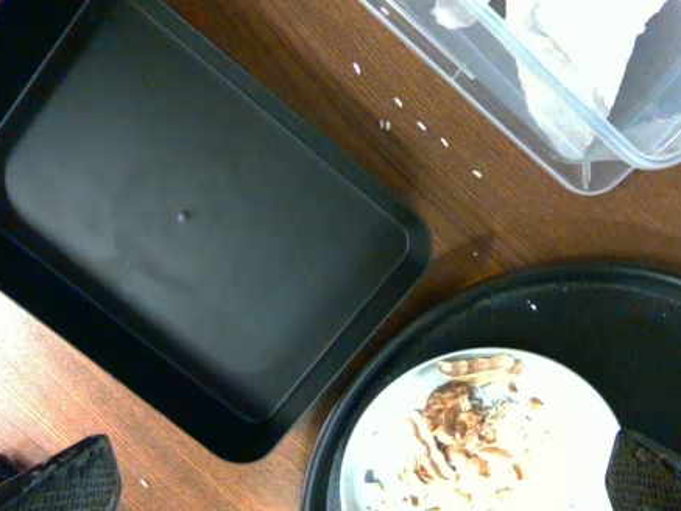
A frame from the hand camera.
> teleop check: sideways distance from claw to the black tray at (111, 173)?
16.3 cm to the left
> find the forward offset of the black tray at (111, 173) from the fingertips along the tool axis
24.9 cm
